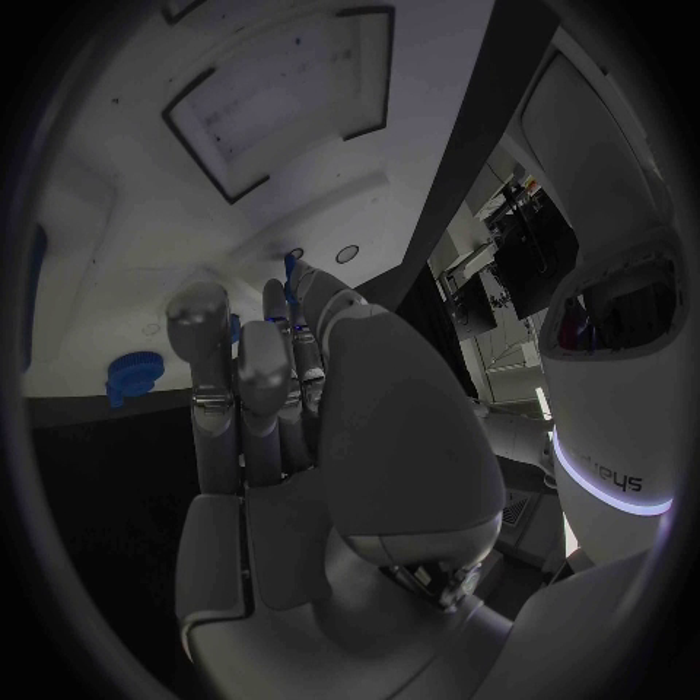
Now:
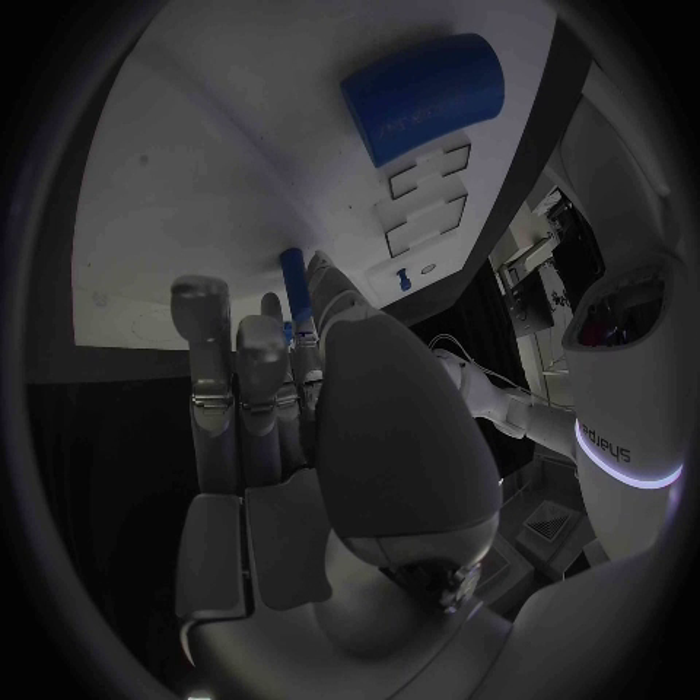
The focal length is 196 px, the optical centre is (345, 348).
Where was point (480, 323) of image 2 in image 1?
[421, 329]
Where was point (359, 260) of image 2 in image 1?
[196, 230]
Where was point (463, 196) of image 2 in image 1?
[387, 25]
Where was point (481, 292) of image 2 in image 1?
[421, 298]
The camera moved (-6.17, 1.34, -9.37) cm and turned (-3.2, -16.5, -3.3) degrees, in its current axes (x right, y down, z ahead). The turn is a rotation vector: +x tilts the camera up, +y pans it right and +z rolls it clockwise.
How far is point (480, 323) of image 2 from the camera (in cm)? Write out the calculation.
In image 1: (421, 329)
Lens distortion: too large to triangulate
Depth by eye ≈ 125.3 cm
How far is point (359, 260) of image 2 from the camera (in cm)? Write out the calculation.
In image 1: (196, 230)
Lens distortion: too large to triangulate
Depth by eye ≈ 18.4 cm
